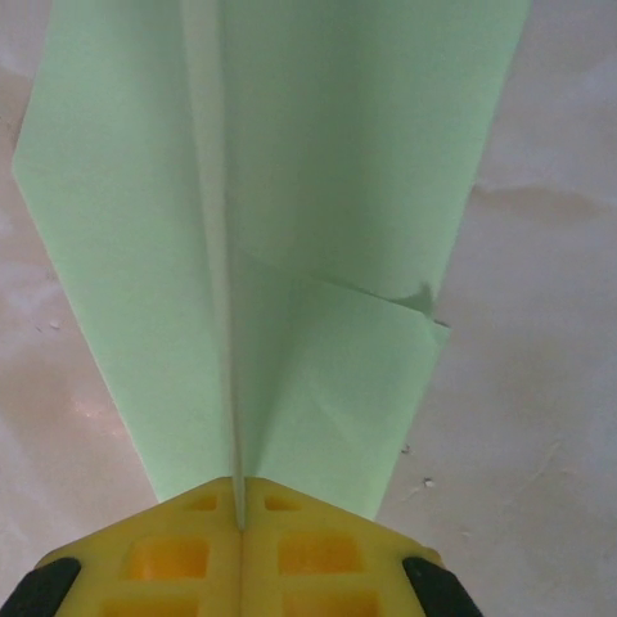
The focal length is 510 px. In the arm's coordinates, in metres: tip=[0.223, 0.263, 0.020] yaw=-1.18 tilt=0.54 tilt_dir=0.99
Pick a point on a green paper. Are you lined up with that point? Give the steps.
Green paper: pixel (244, 172)
Spot straight below the gripper: (255, 485)
Error right in the image ≈ -0.002 m
Error up in the image ≈ 0.064 m
Image right, in the arm's axes = (cos(yaw), sin(yaw)) = (cos(-1.18), sin(-1.18)) = (0.381, -0.925)
Image up, in the arm's axes = (-sin(yaw), cos(yaw)) = (0.925, 0.381)
Move = error right × image right + error up × image up = -0.002 × (0.381, -0.925) + 0.064 × (0.925, 0.381) = (0.058, 0.026) m
Goal = tip + move = (0.223, 0.263) + (0.058, 0.026) = (0.281, 0.289) m
Distance to move = √(0.058² + 0.026²) = 0.064 m
Lined up (within 0.02 m)? 0.064 ≥ 0.02, so no
